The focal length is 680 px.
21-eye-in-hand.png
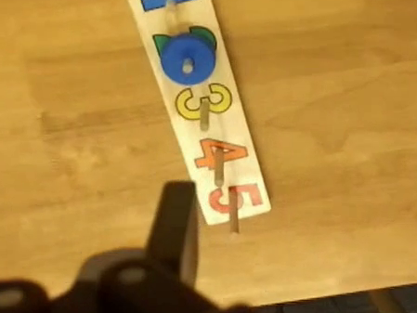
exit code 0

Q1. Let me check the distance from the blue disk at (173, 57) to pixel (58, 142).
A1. They're about 0.123 metres apart.

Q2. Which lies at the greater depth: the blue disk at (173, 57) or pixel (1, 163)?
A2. pixel (1, 163)

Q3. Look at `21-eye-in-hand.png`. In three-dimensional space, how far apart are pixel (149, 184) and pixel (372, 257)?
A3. They're about 0.205 metres apart.

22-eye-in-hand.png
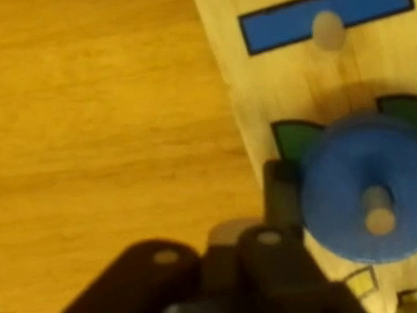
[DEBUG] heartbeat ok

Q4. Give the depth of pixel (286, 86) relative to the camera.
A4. It's 0.168 metres away.

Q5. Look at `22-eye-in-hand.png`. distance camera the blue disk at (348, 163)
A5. It's roughly 0.154 metres from the lens.

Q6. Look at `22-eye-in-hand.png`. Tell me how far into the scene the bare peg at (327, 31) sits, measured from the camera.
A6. It's about 0.161 metres away.

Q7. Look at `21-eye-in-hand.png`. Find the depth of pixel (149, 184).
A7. The camera is 0.551 metres from pixel (149, 184).

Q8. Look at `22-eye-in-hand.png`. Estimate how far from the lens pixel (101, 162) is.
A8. Around 0.190 metres.

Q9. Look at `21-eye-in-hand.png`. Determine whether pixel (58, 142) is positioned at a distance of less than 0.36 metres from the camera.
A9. No.

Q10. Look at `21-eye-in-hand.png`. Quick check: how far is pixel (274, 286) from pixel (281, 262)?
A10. roughly 0.028 metres

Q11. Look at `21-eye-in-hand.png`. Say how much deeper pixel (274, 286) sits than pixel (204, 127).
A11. My estimate is 0.105 metres.

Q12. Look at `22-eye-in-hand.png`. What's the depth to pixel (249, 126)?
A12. Depth: 0.174 metres.

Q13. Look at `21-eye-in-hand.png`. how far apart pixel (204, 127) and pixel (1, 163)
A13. ~0.164 metres

